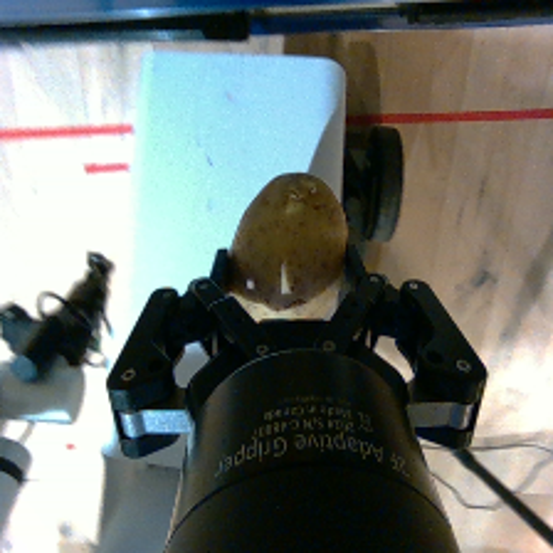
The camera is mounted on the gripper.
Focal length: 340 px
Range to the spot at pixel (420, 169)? ~0.74 m
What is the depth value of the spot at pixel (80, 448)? ~1.05 m
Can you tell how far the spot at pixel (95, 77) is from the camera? ~0.72 m
